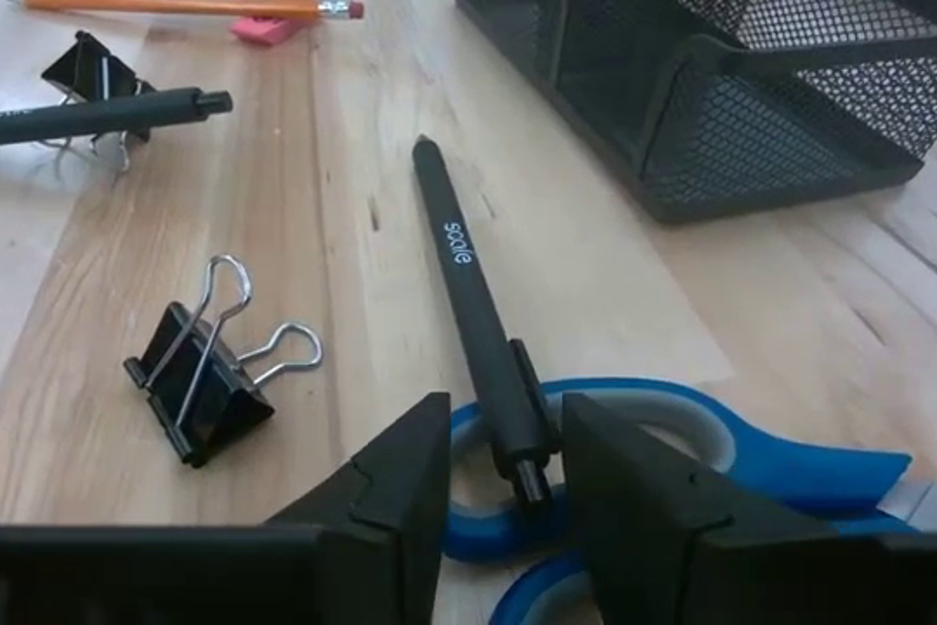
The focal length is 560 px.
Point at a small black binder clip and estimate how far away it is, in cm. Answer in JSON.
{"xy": [205, 400], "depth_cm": 11.6}
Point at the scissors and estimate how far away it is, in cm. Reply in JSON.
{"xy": [842, 485], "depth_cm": 10.3}
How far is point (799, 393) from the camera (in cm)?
13.4
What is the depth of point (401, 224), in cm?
17.4
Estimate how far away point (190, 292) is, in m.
0.152
